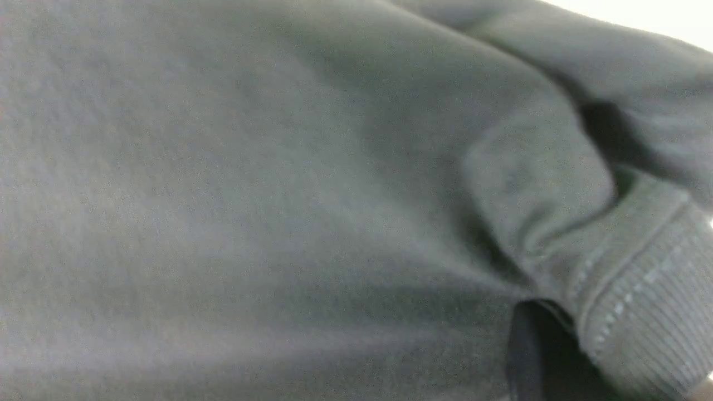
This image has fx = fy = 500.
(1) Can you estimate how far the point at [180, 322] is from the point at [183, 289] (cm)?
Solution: 0.8
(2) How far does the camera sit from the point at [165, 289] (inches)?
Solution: 4.7
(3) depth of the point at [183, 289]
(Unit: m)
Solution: 0.121
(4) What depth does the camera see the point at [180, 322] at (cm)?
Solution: 12.1
